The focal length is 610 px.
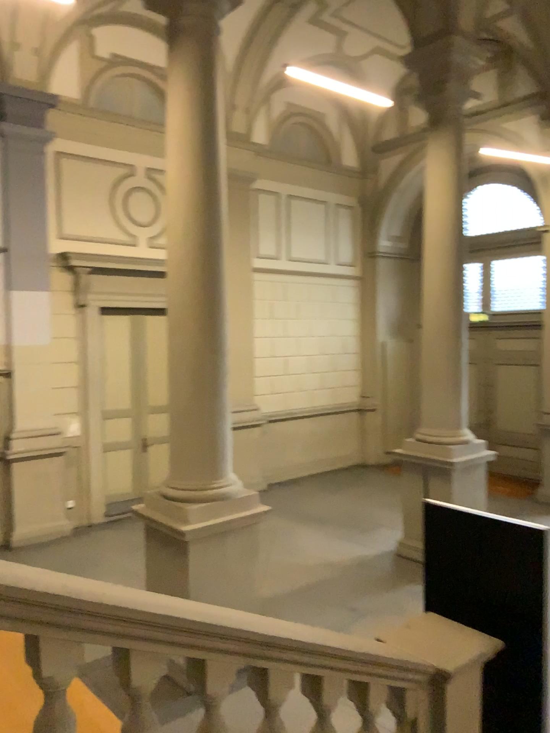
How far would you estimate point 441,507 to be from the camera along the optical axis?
137 inches

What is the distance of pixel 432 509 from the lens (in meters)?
3.53

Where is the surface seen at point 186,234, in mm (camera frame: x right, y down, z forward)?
(-732, -1055, 4988)

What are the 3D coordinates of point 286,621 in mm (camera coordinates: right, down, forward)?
(40, 1003, 2391)

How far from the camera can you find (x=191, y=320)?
4.97m

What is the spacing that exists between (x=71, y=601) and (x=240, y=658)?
0.71m

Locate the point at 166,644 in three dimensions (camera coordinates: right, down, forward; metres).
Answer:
(-0.34, 0.88, 1.92)

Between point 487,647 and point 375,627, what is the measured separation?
1.83 feet

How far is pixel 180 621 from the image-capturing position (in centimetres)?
191

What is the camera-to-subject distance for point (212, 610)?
2.05 m

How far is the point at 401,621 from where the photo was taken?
3.27 metres

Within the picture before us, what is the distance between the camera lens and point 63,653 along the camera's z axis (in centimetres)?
173

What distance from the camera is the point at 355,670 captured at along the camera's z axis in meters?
2.45

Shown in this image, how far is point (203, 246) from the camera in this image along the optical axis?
196 inches
